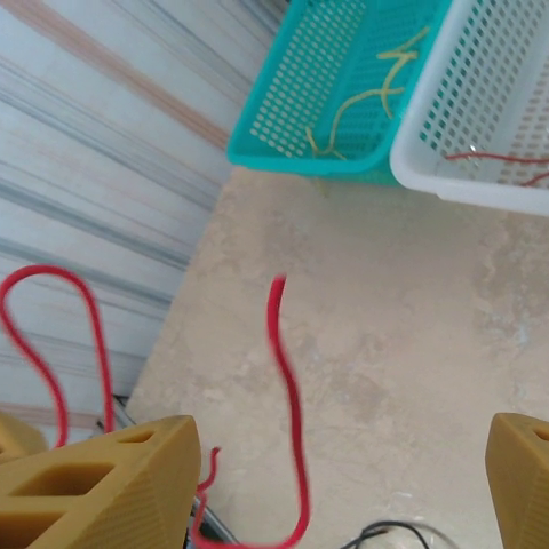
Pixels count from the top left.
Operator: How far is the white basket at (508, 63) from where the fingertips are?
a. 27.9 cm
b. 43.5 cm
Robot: b
